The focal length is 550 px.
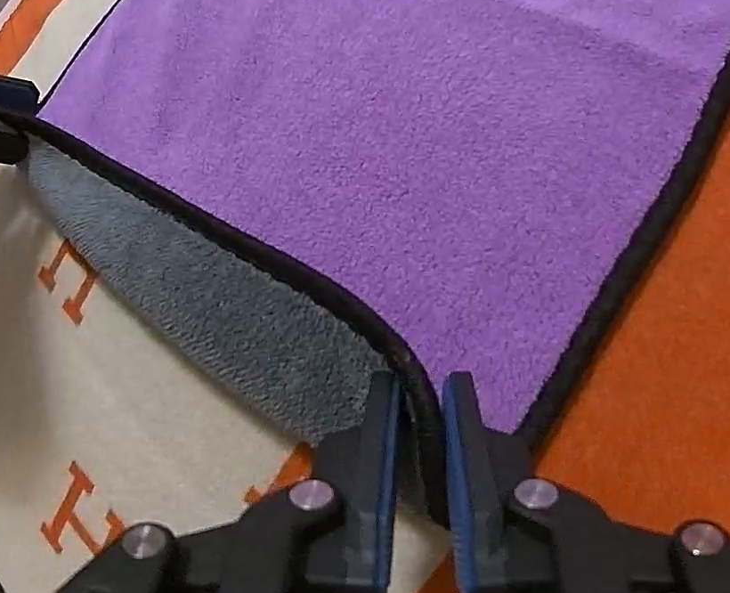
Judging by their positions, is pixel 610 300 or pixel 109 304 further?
pixel 109 304

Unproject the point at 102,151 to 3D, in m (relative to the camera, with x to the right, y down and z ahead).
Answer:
(-0.122, -0.063, 0.223)

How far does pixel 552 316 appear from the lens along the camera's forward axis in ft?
0.461

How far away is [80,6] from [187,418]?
0.275 m

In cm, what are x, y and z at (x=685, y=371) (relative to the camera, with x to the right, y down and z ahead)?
(8.5, 2.2, 12.7)

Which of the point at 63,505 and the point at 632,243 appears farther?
the point at 63,505

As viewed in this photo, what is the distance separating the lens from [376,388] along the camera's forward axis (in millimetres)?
118

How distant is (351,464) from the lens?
0.095m

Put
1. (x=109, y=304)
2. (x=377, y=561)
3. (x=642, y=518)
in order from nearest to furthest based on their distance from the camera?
1. (x=377, y=561)
2. (x=642, y=518)
3. (x=109, y=304)

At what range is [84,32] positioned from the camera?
0.878ft

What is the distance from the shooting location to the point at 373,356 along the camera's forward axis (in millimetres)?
145

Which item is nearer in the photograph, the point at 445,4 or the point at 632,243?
the point at 632,243

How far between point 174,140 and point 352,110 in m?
0.080

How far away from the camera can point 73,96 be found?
0.245 meters

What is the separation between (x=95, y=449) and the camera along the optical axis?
0.192m

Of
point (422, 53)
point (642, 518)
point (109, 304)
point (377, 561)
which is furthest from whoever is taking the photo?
point (109, 304)

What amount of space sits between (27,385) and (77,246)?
6.9 cm

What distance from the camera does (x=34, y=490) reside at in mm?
202

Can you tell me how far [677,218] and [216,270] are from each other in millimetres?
143

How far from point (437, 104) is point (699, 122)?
0.276 feet

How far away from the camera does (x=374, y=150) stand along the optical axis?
0.564 ft

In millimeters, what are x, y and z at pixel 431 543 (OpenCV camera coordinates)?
(17, 70, 142)
